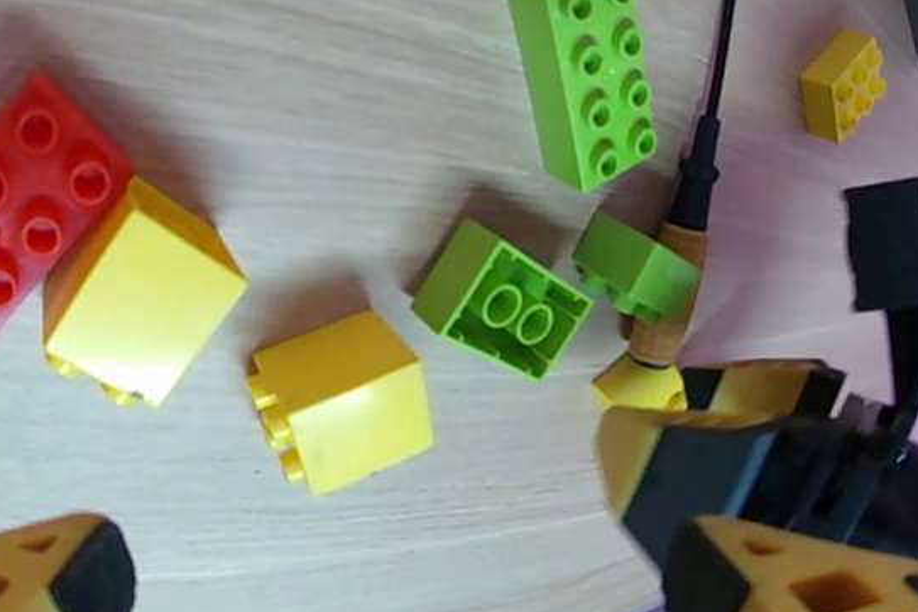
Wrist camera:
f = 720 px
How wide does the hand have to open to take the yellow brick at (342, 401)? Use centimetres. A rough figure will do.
4 centimetres.
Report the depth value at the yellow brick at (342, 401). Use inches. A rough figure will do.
7 inches.
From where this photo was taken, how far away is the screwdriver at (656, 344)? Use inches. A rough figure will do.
10 inches.
